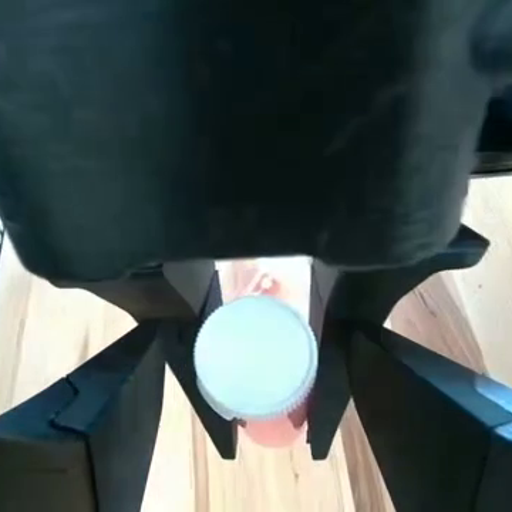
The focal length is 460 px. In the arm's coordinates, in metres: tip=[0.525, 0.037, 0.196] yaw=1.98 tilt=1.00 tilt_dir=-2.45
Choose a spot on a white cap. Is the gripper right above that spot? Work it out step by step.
White cap: pixel (255, 353)
Going straight down, the gripper lands at: (263, 335)
Offset right in the image ≈ 0.002 m
Offset up in the image ≈ -0.011 m
Image right, in the arm's axes = (cos(yaw), sin(yaw)) = (cos(1.98), sin(1.98)) = (-0.398, 0.917)
Image up, in the arm's axes = (-sin(yaw), cos(yaw)) = (-0.917, -0.398)
Move = offset right × image right + offset up × image up = 0.002 × (-0.398, 0.917) + (-0.011) × (-0.917, -0.398) = (0.009, 0.006) m
New position = tip + move = (0.525, 0.037) + (0.009, 0.006) = (0.534, 0.043) m
Distance to move = √(0.009² + 0.006²) = 0.011 m
Lined up (within 0.02 m)? 0.011 < 0.02, so yes
